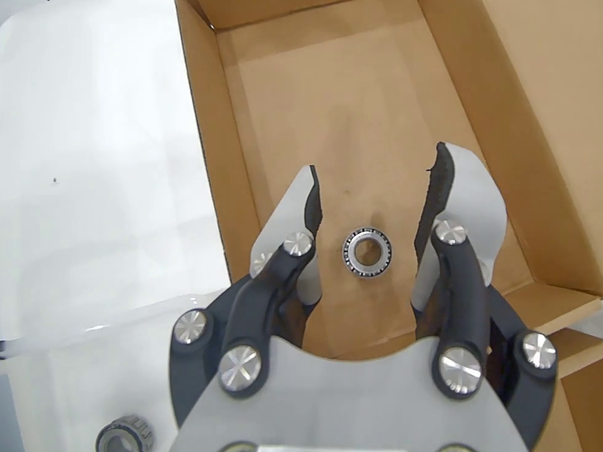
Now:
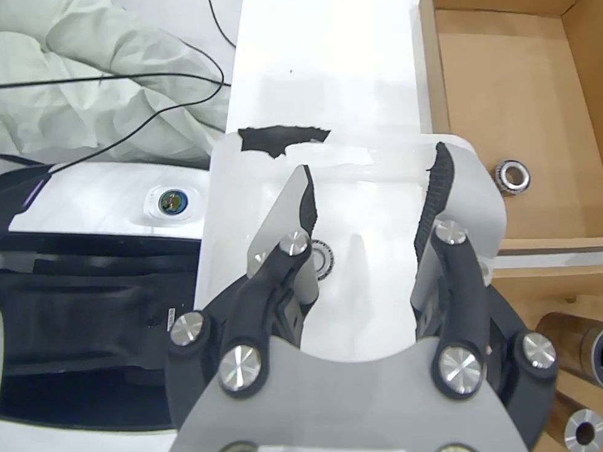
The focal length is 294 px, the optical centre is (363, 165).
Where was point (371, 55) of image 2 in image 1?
[154, 122]
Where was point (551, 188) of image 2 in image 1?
hidden
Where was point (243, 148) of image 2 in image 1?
out of view
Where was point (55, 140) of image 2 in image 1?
out of view
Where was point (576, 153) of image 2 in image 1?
hidden
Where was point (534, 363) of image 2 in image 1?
on the gripper
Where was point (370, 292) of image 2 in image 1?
out of view
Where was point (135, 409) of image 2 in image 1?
out of view
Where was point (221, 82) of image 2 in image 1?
hidden
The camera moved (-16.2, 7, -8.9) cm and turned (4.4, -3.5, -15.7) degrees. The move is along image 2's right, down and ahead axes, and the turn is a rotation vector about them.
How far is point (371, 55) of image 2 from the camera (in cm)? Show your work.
Match in image 1: (154, 122)
Lens distortion: small
With the camera's turn undone = (154, 122) rotated by (-4.4, 3.5, 15.7) degrees = (198, 96)
Shift in x = 198 - 371 = -173 px
Pixels from centre = 198 - 363 = -165 px
Depth = (focal length * move right - pixels from centre * move ahead) / shift = (294 * (-16.2) - (-165) * (-8.9)) / (-173) = (-4762.8 - 1468.5) / (-173) = -6231.3 / (-173) = 36.0 cm
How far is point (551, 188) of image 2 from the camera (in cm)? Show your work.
Match in image 1: hidden, so can't triangulate
Estimated depth ≈ 31.2 cm
